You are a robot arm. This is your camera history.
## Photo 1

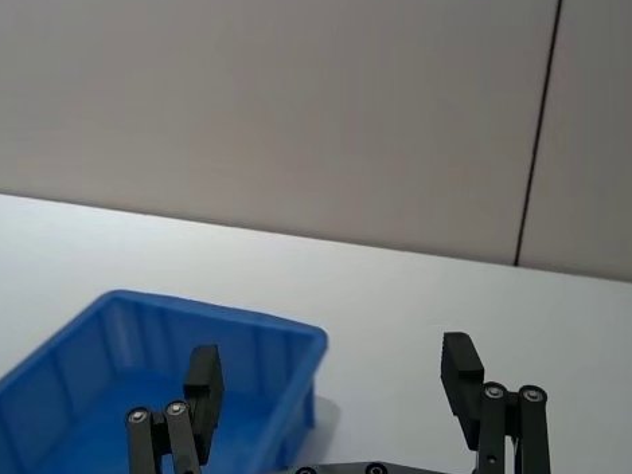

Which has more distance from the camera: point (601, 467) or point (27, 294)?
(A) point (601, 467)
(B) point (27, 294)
B
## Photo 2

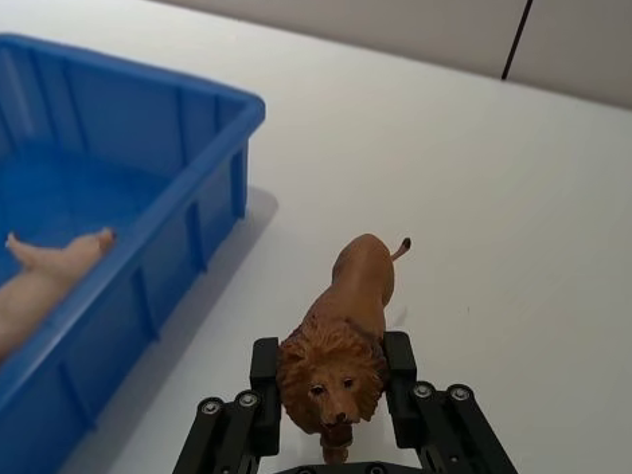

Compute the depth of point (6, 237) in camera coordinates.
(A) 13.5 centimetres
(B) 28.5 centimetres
B
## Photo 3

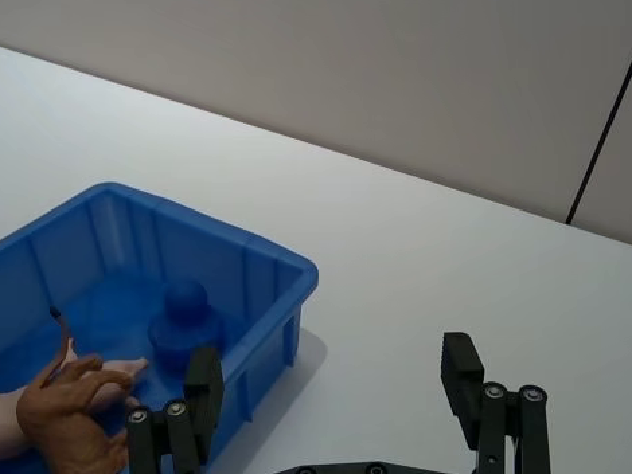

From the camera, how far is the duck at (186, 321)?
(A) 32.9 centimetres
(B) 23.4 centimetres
A
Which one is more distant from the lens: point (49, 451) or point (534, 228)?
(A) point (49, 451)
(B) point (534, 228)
B
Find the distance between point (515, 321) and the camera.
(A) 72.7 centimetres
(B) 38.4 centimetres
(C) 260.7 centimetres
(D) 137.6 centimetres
B
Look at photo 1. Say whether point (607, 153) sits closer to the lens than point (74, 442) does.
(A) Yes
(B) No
B
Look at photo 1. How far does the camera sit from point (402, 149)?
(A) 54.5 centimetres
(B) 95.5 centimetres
A
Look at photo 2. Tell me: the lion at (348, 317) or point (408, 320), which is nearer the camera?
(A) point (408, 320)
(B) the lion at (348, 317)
B
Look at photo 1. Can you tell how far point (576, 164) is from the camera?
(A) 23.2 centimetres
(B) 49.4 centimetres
B
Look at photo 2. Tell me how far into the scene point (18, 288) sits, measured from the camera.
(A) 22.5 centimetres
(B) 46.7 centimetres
A
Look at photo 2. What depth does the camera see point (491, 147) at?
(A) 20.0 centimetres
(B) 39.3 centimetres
B
